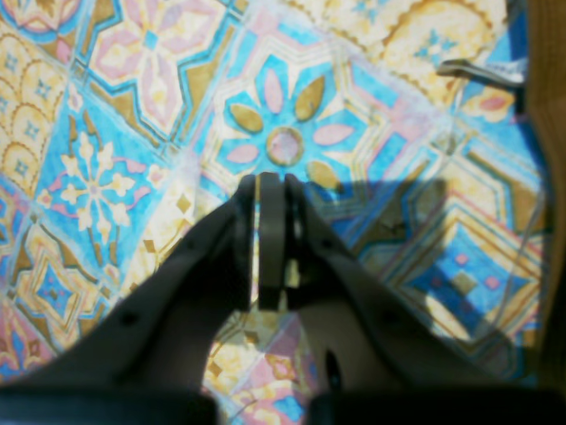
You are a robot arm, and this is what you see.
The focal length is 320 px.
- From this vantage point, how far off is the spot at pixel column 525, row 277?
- The spot at pixel column 525, row 277 sits about 12 centimeters away.
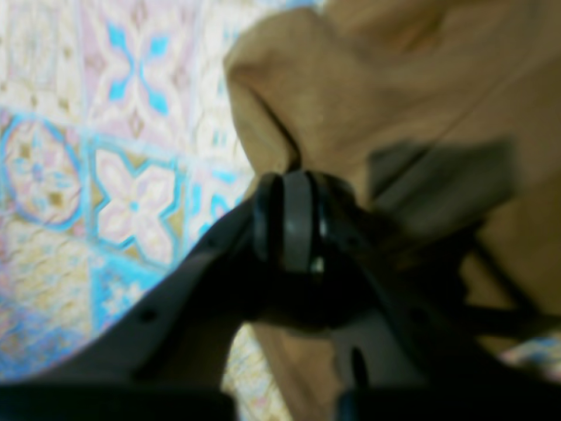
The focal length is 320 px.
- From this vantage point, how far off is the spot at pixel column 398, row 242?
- The spot at pixel column 398, row 242 sits about 14 centimeters away.
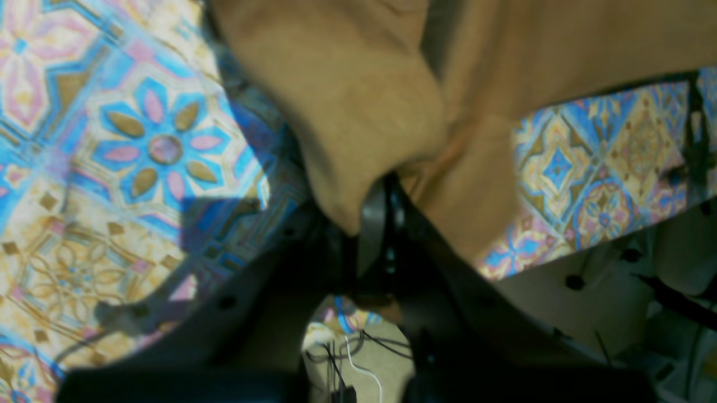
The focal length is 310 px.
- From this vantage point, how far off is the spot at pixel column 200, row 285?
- The spot at pixel column 200, row 285 sits about 19 centimeters away.
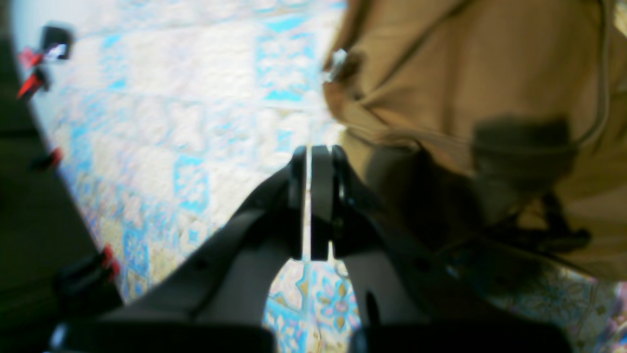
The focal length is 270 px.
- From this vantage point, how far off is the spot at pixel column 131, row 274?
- The spot at pixel column 131, row 274 sits about 54 centimeters away.
